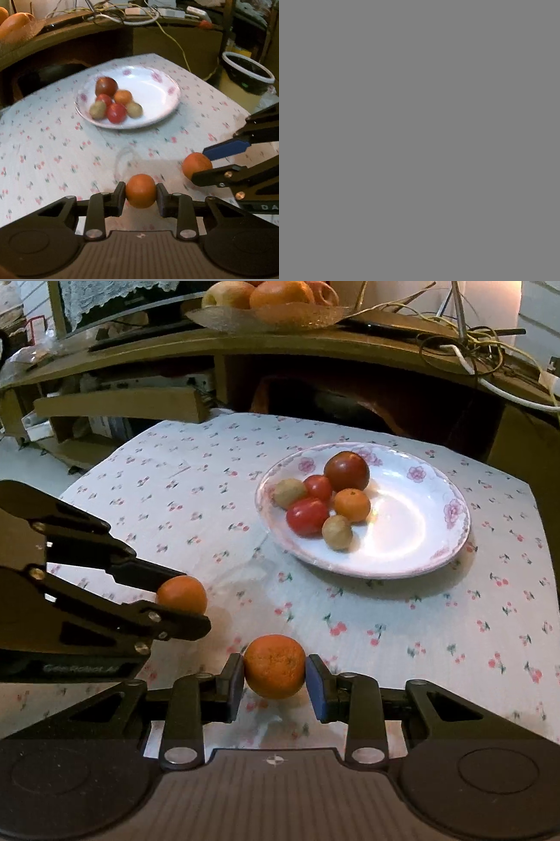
Operator: Give me the difference in range between the white floral plate @ (416, 531) and the cherry-print cloth @ (425, 626), the first being farther.
Robot: approx. 2.1 in
Operator: For this image, is the camera closer to the point at (332, 699) or not, when compared with the point at (386, 565)? Reply YES or NO.
Robot: YES
Operator: camera distance: the point at (172, 654) less than the point at (142, 380)? Reply YES or NO.
Robot: YES
